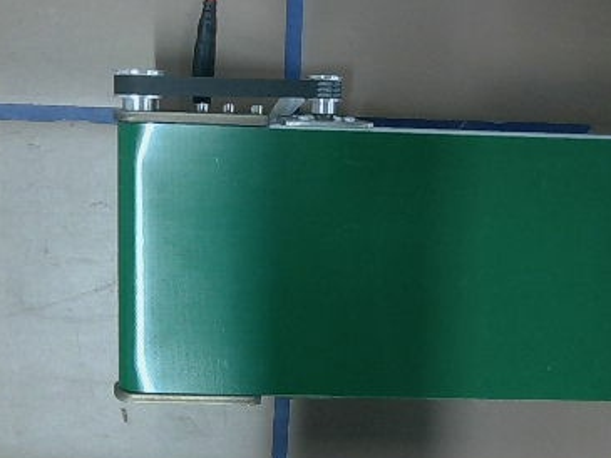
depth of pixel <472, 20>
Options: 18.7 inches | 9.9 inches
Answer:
18.7 inches
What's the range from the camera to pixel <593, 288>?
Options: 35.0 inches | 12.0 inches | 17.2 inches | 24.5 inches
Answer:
17.2 inches
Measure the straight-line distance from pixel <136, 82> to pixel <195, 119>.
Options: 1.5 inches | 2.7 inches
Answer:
1.5 inches
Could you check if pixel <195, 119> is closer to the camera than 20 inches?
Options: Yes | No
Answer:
Yes
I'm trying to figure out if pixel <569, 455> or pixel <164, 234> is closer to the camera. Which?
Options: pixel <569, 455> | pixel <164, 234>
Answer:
pixel <164, 234>
